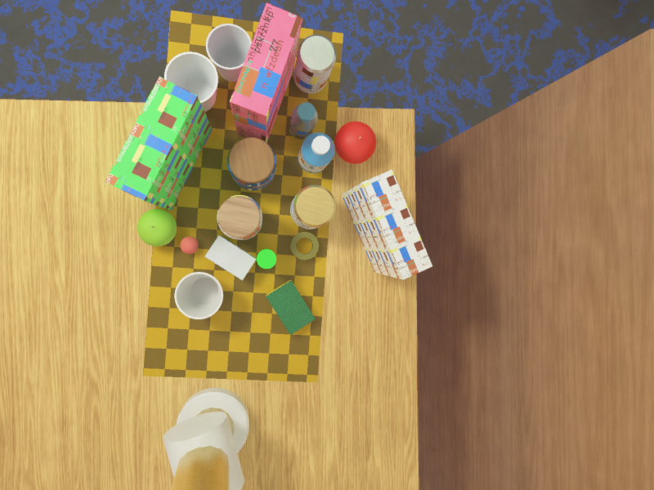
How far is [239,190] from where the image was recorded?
3.055 feet

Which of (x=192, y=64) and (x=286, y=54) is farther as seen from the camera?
(x=192, y=64)

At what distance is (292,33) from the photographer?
0.721 metres

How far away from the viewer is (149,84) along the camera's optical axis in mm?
1562

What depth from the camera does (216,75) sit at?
0.824 meters

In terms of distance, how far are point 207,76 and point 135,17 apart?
882mm

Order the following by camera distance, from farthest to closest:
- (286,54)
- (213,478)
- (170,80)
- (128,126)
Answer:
(128,126) → (170,80) → (286,54) → (213,478)

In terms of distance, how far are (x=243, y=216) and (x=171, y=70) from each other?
11.08 inches

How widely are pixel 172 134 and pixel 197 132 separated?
0.379 feet

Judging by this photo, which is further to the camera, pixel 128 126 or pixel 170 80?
pixel 128 126

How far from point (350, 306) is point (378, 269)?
0.100 m

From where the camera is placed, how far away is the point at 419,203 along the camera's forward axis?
158.4cm

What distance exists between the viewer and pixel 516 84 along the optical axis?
5.665ft

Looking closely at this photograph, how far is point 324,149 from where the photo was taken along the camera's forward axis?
0.820 meters

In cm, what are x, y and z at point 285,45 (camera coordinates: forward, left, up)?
(72.0, 6.1, 29.6)

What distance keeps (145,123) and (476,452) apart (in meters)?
1.043

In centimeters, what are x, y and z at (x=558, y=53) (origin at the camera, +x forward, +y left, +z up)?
(174.8, -83.2, 68.8)

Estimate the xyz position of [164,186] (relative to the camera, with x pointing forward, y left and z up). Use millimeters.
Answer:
(779, 260, 94)

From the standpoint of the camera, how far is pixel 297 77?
904 millimetres

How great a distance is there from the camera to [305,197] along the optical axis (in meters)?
0.838

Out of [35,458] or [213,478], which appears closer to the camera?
[213,478]

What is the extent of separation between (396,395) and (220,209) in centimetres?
51.0

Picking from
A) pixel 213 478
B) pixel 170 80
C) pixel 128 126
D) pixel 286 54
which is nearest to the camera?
pixel 213 478
